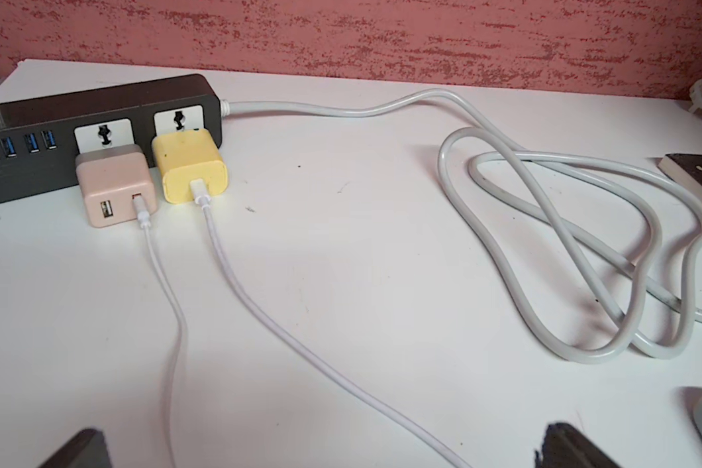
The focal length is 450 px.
claw tip to the plug at (114,178) distance: 228 mm
